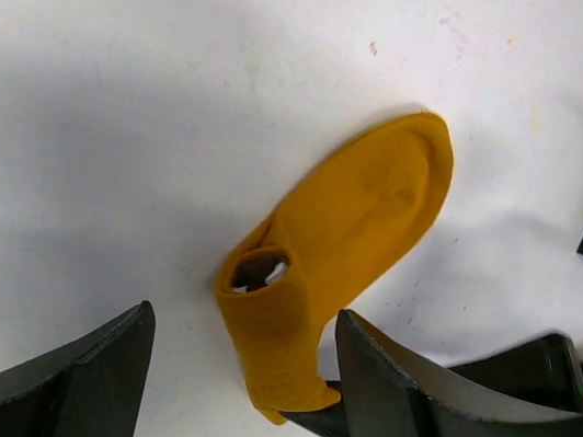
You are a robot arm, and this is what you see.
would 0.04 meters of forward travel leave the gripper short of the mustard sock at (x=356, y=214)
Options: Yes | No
Yes

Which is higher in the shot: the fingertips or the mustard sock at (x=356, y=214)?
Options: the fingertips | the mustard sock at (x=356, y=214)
the mustard sock at (x=356, y=214)

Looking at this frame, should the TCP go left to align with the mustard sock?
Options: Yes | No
No

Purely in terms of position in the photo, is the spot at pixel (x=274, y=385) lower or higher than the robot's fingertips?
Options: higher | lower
lower

